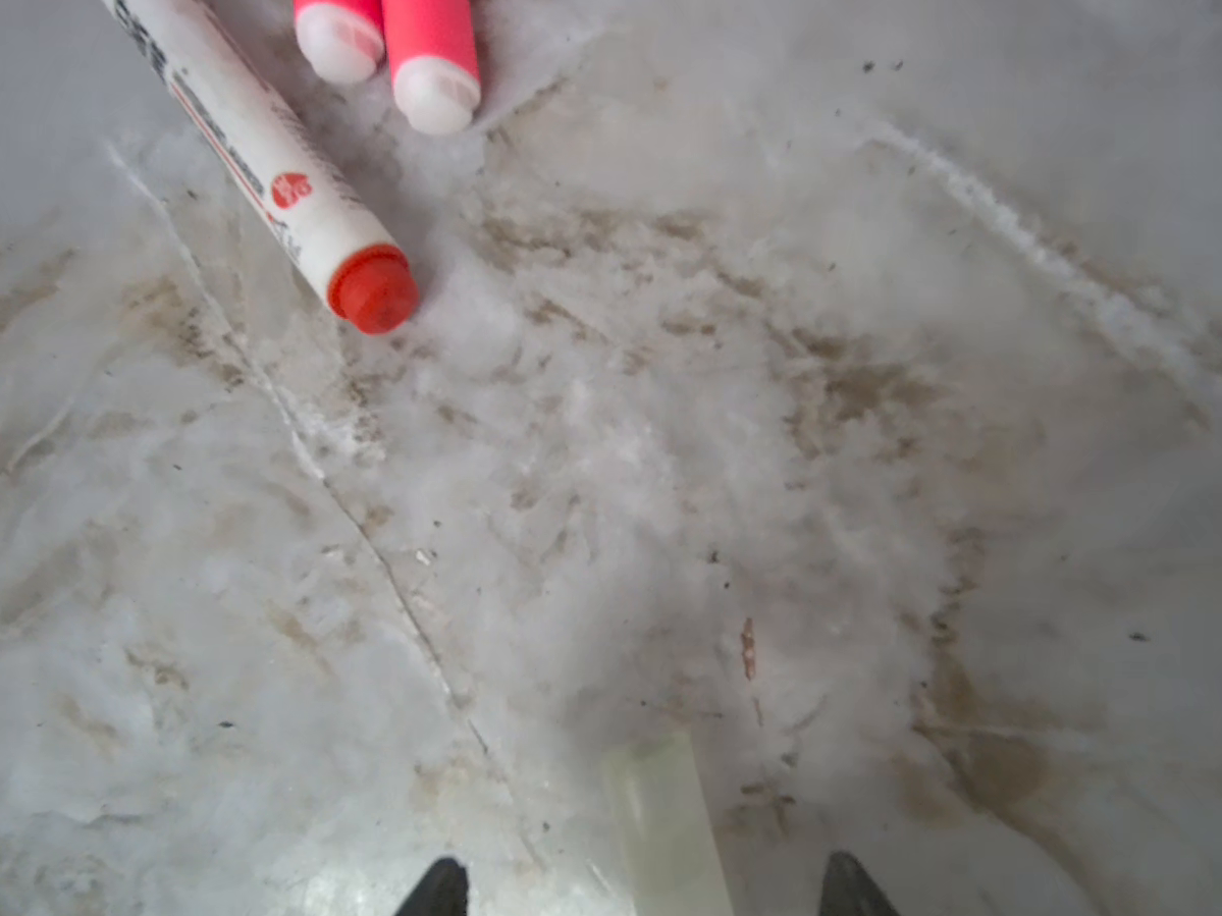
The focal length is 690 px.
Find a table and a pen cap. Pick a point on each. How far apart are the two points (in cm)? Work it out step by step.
Table: at (1161, 531), depth ≈ 10.4 cm
Pen cap: at (673, 848), depth ≈ 11.7 cm
Gap in the image plane ≈ 9.0 cm
Depth gap = 11.7 - 10.4 = 1.3 cm
Total distance = sqrt(gap in the image plane^2 + depth gap^2) = sqrt(9.0^2 + 1.3^2) = 9.1 cm
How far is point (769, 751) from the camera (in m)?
0.115
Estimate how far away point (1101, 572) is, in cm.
10.6
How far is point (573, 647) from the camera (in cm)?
12.2
